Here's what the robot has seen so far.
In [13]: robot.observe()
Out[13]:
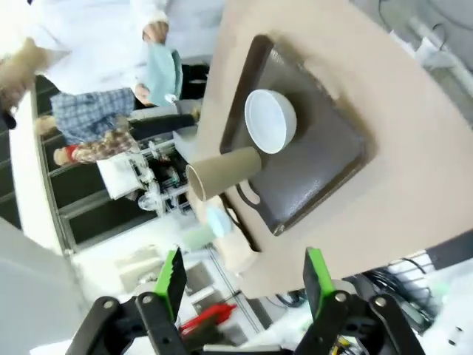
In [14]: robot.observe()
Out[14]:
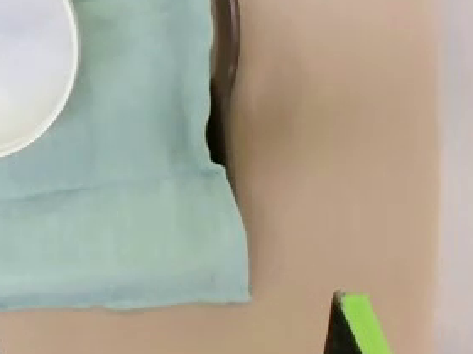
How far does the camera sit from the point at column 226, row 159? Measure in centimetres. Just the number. 33.6
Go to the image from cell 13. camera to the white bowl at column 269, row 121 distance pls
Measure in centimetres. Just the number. 50.0
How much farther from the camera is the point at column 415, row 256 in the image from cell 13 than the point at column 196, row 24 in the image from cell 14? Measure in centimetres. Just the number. 17.6
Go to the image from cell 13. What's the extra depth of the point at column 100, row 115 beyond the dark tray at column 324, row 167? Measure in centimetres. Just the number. 153.9
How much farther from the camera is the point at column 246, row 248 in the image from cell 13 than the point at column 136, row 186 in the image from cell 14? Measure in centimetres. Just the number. 53.0
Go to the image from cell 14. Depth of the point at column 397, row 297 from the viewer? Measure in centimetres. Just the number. 38.7
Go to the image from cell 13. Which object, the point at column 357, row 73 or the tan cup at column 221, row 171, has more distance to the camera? tan cup at column 221, row 171
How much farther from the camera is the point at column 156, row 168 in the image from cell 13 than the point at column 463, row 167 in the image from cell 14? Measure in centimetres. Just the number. 203.8
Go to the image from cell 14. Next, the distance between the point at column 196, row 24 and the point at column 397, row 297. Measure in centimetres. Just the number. 21.4
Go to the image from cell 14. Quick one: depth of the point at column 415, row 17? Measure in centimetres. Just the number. 33.3
